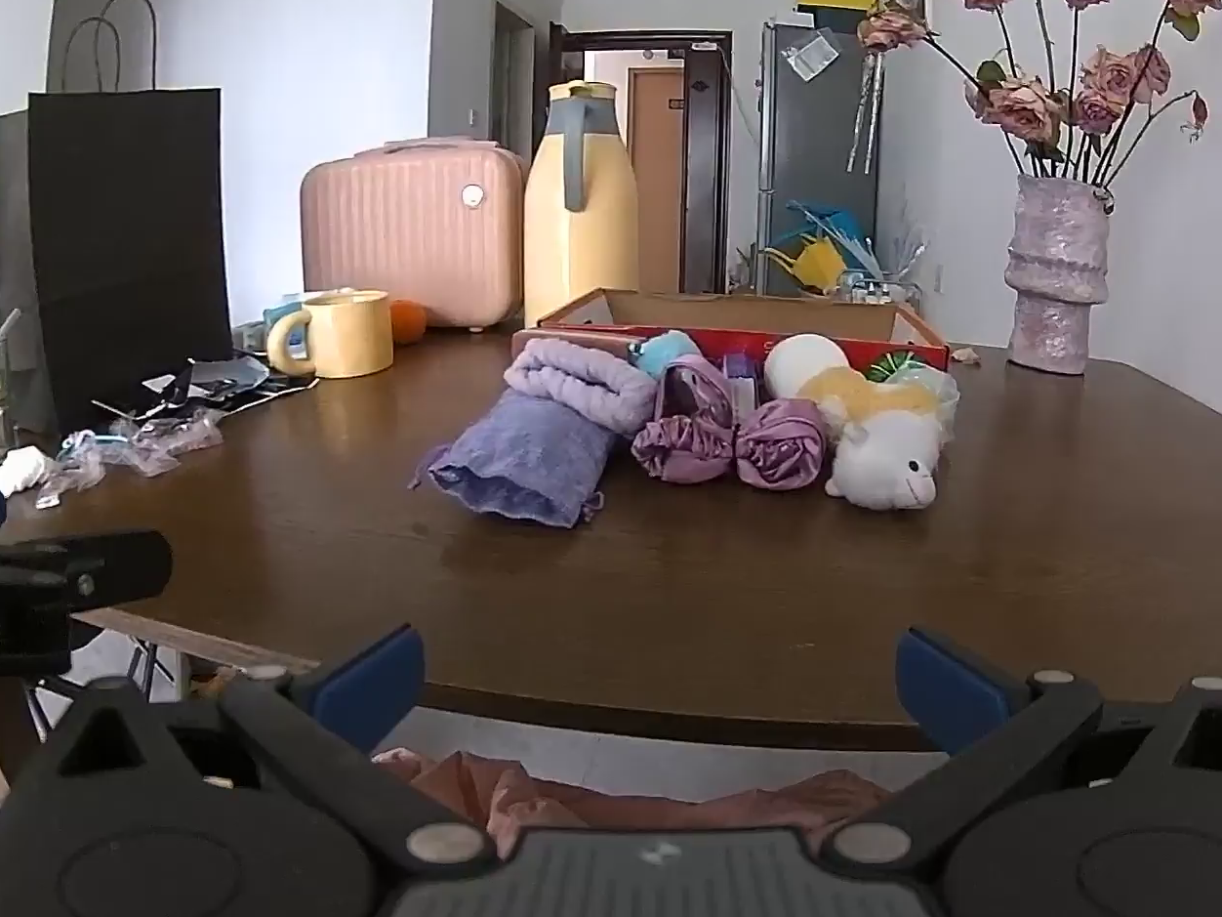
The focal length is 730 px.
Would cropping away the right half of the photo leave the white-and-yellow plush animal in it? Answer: no
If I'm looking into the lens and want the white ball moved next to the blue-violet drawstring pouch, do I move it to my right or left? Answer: right
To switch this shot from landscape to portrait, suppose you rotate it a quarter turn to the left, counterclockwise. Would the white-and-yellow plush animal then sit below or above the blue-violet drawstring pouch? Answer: above
